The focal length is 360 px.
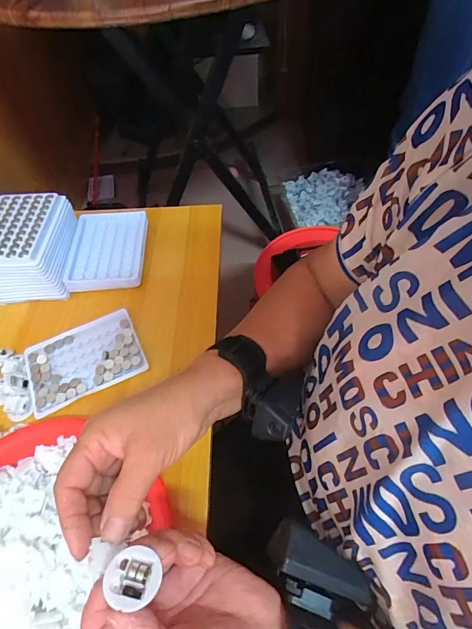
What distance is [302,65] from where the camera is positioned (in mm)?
1171

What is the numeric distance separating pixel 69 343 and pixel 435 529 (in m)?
0.403

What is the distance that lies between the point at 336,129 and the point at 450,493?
1571 millimetres

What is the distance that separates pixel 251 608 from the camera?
22.9 cm

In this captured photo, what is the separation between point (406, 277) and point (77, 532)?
0.261 metres

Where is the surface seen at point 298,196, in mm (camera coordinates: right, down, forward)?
(197, -369, 1138)

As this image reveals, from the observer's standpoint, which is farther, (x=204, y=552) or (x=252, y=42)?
(x=252, y=42)

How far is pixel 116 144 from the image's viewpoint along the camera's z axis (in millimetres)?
1322

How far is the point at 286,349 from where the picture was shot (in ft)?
1.123

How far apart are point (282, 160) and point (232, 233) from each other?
54.0 cm

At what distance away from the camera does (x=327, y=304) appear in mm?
363

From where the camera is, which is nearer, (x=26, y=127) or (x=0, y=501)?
(x=0, y=501)

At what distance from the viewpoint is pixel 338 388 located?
0.265 metres

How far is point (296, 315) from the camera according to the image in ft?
1.144

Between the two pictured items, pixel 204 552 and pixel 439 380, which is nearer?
pixel 439 380

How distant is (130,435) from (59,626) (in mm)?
169

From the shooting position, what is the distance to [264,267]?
69.8cm

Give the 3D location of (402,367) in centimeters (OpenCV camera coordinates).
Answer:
(10.1, 3.3, 22.2)

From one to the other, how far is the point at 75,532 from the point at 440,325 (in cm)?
25.4

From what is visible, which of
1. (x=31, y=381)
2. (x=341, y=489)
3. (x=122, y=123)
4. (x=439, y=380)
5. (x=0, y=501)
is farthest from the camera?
(x=122, y=123)

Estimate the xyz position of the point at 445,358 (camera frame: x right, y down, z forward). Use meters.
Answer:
(0.118, 0.025, 0.204)

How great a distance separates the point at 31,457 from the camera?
0.364m

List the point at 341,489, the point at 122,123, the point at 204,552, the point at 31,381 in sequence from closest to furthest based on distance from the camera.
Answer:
the point at 204,552
the point at 341,489
the point at 31,381
the point at 122,123
